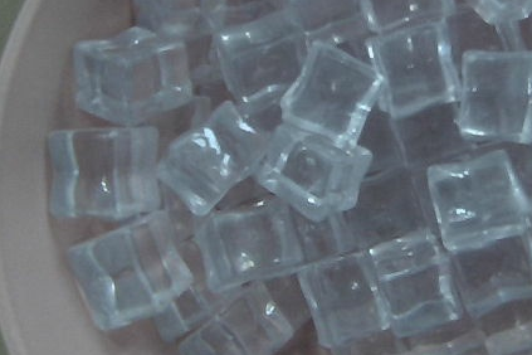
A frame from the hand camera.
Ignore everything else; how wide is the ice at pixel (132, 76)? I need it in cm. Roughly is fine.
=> Close to 3 centimetres.
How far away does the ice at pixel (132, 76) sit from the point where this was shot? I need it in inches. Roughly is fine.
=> 6 inches.
